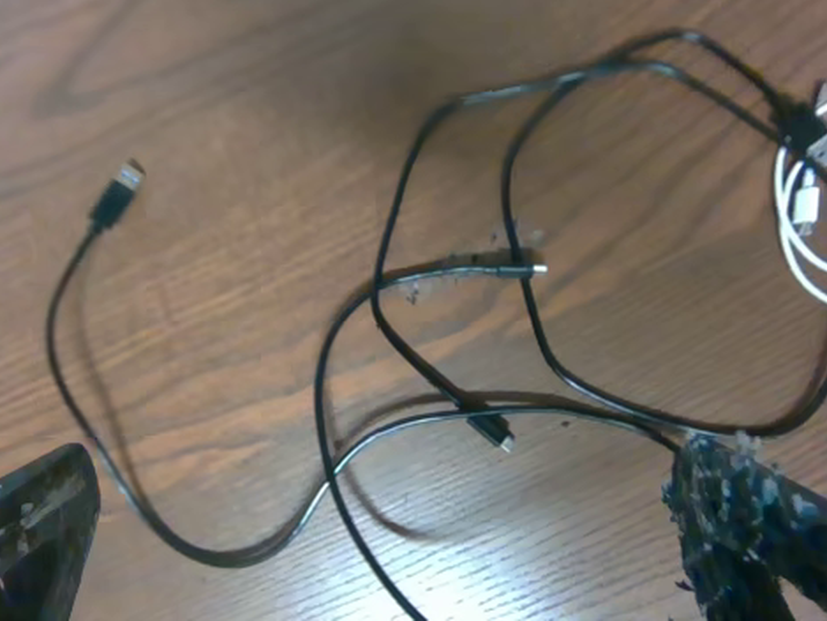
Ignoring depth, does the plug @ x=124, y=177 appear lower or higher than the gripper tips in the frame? higher
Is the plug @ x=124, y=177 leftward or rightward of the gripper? left
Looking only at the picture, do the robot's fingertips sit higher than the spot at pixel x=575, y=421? no
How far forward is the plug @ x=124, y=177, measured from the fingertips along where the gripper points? 268 millimeters
